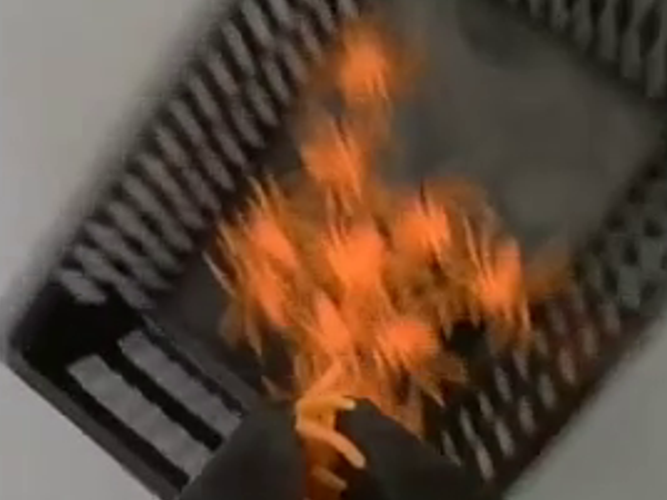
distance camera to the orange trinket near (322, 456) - 0.094 meters
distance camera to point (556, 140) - 0.214 meters
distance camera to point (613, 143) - 0.211 meters
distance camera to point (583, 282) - 0.204 meters
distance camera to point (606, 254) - 0.203 meters
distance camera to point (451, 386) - 0.212 meters
